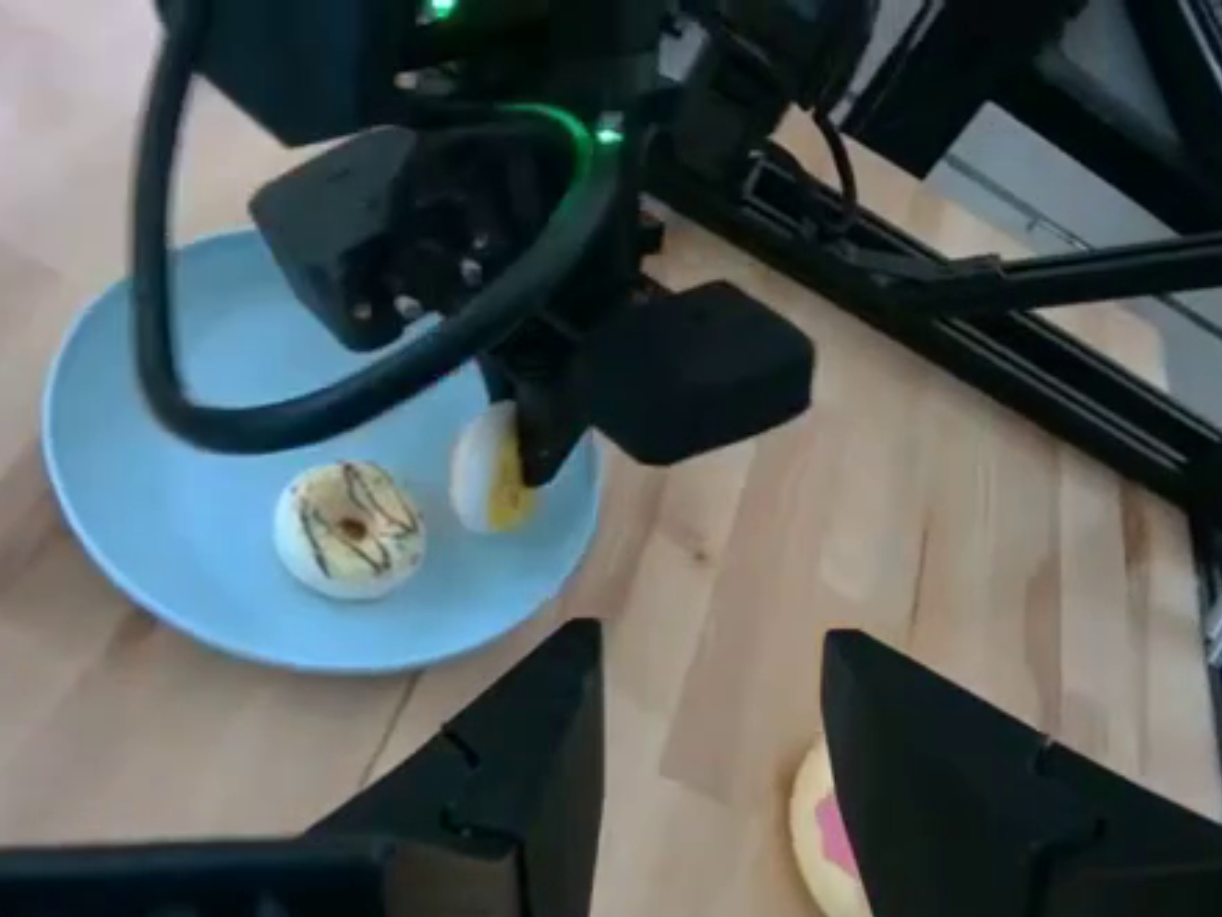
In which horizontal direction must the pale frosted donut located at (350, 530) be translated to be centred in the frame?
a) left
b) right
b)
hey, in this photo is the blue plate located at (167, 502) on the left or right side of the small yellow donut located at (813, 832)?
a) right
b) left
b)
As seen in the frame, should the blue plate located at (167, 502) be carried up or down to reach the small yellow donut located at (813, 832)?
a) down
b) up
a)
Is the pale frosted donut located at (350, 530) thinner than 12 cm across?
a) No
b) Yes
b)
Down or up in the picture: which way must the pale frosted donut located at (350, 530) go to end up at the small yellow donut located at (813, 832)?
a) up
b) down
b)
